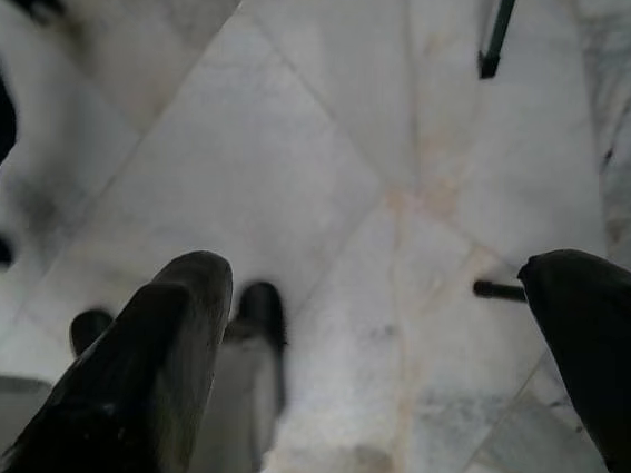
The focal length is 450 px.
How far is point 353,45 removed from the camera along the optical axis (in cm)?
62.1

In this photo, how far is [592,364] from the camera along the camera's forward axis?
77 millimetres

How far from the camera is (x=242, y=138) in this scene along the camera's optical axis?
2.068ft

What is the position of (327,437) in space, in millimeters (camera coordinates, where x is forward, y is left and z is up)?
(656, -18, -291)

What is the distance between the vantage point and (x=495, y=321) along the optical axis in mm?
636

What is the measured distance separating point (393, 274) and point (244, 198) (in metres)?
0.238

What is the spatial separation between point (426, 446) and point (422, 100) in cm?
48.9

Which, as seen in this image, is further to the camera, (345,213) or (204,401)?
(345,213)

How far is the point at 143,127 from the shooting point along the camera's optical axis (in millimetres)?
627

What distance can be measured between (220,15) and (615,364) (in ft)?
2.172

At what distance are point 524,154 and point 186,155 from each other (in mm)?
480

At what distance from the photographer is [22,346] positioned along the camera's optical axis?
0.661 metres

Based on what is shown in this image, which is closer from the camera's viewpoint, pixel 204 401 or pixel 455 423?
pixel 204 401

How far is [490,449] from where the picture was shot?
2.061 ft

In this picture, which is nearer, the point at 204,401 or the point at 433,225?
the point at 204,401

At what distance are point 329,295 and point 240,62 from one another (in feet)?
1.156

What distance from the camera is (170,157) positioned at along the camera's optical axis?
0.631m

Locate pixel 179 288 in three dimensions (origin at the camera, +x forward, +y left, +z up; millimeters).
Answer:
(76, 23, -9)

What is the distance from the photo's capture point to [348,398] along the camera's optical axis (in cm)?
65.4

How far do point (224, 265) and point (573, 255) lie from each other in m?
0.074

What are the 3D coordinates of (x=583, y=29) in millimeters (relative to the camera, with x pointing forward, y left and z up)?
(619, -376, 291)
